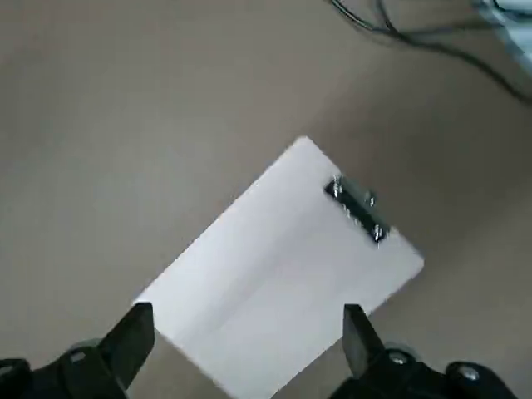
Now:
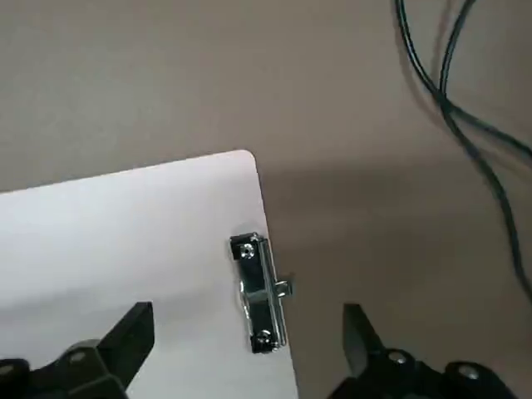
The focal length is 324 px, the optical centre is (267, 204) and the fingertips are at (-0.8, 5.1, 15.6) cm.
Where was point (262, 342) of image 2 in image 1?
[377, 237]
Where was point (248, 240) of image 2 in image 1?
[333, 182]
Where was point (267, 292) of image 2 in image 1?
[364, 207]
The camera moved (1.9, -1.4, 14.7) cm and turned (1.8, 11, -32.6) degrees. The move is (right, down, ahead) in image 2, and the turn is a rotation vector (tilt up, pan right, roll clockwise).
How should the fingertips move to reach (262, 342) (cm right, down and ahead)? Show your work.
Same point in image 1: (377, 237)
Lens distortion: small
With the camera's turn undone = (377, 237) rotated by (-1.8, -11, 32.6) degrees = (278, 281)
Parallax in y = 281 - 342 = -61 px
Pixels from centre = 281 - 204 = 77 px
Depth = (focal length * move down - pixels from centre * move ahead) / parallax = (324 * (-1.4) - 77 * 14.7) / (-61) = (-453.6 - 1131.9) / (-61) = -1585.5 / (-61) = 26.0 cm
Right of the camera = (x - centre x) * depth / focal length = (262 - 267) * 26.0 / 324 = -0.4 cm
Down from the camera = (y - centre y) * depth / focal length = (342 - 204) * 26.0 / 324 = 11.1 cm
From the fingertips = (right, down, depth) - fingertips = (-0.4, 11.1, 26.0) - (-0.8, 5.1, 15.6) = (0.4, 6.0, 10.4) cm
Between the fingers? no
